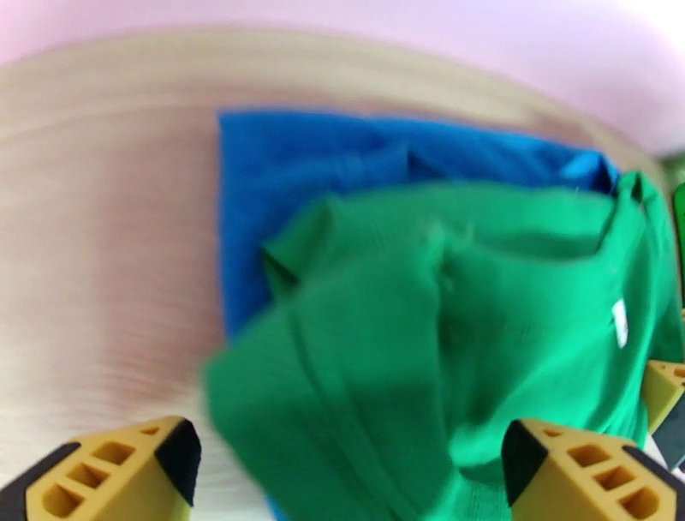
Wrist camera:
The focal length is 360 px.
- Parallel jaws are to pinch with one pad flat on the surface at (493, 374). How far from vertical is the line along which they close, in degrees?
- About 25 degrees
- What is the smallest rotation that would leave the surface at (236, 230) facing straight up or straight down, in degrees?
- About 13 degrees
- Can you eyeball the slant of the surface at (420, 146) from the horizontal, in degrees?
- About 10 degrees
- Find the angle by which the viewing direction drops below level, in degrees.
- About 69 degrees
